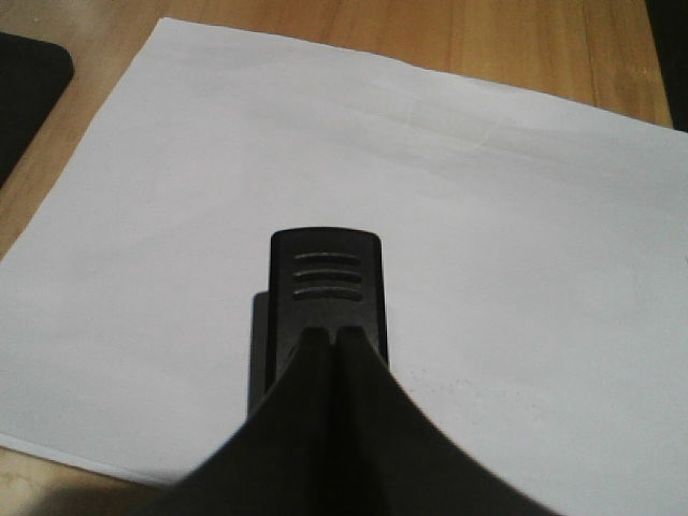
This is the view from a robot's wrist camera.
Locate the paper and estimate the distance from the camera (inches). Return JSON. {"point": [483, 215], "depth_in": 9.2}
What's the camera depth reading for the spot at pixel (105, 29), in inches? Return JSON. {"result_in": 11.1}
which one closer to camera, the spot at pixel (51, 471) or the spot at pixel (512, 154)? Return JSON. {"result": "spot at pixel (51, 471)"}
